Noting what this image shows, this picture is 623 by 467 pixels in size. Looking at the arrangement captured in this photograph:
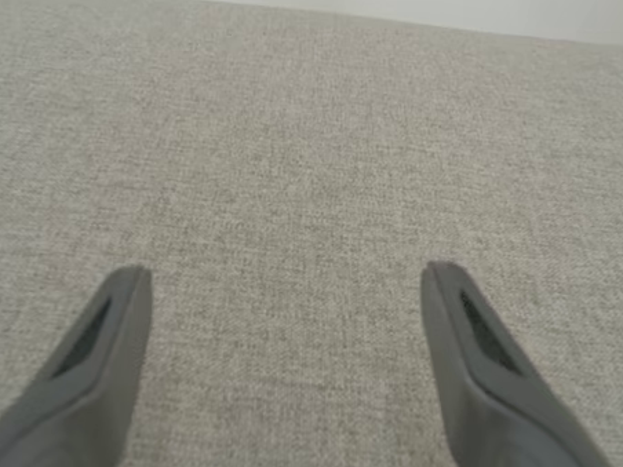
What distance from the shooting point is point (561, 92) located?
0.875ft

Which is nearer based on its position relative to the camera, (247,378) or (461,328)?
(461,328)

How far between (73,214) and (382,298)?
78mm

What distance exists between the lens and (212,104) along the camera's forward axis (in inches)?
8.62

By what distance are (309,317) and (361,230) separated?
3.4 cm

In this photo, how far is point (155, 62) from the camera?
24.2 centimetres

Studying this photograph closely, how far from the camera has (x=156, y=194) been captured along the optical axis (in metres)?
0.175

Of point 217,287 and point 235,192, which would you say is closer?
point 217,287

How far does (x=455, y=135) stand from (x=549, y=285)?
72 mm

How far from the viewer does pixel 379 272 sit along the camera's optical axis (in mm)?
163

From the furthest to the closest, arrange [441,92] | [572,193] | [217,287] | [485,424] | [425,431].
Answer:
[441,92] > [572,193] > [217,287] > [425,431] > [485,424]

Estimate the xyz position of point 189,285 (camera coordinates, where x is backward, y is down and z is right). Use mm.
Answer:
(-152, 12, -27)

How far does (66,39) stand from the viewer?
25.3 centimetres

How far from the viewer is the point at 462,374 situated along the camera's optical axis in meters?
0.086

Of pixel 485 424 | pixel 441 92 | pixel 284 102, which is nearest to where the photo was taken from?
pixel 485 424

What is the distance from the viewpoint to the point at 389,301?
155 mm

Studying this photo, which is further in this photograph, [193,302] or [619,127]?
[619,127]

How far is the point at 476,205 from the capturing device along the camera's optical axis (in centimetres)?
18.9

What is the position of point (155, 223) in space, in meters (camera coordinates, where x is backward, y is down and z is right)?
(-0.166, -0.002, -0.039)

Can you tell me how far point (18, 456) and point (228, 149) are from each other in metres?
0.132

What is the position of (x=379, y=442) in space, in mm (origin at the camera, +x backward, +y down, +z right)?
(-127, 39, 12)

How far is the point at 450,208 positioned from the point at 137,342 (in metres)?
0.110
